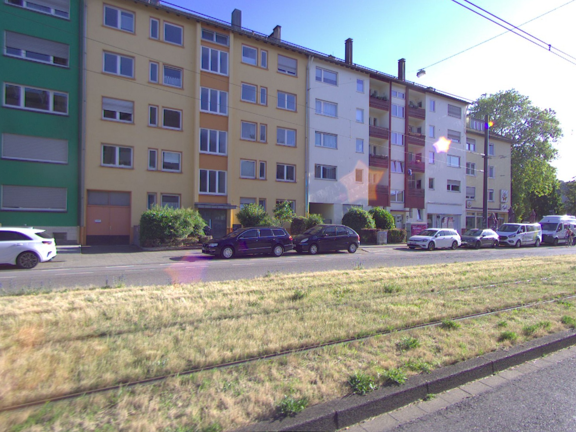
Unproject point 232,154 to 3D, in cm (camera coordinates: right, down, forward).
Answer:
(-425, -446, 2703)

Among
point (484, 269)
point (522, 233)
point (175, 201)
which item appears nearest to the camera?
point (484, 269)

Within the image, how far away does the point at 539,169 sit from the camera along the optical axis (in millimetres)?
52636

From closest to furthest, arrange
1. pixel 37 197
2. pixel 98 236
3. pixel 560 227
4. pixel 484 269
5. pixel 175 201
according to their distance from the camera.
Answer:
pixel 484 269 < pixel 37 197 < pixel 98 236 < pixel 175 201 < pixel 560 227

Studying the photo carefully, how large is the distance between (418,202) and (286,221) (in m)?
16.5

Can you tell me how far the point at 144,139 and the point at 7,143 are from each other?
23.8 feet

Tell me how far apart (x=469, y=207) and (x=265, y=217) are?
30459 millimetres

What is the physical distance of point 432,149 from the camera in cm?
3891

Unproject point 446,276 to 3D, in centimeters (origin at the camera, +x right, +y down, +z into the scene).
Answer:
(375, 137, 830)

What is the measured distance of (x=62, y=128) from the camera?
21.6 m

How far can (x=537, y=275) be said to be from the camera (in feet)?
28.5

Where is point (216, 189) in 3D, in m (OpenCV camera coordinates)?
(-5.24, -1.85, 26.19)

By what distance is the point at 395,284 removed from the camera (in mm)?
7013

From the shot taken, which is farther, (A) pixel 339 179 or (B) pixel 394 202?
(B) pixel 394 202

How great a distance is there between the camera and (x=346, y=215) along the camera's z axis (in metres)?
29.8

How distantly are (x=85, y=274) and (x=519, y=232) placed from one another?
32.5 metres

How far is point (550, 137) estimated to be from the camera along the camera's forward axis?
170 feet

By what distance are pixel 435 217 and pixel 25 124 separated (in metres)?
36.9

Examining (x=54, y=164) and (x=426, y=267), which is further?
(x=54, y=164)

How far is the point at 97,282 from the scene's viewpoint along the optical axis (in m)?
8.83

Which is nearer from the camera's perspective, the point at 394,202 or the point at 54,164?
the point at 54,164

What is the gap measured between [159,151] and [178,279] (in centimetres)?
1786

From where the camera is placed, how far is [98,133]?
2251 cm
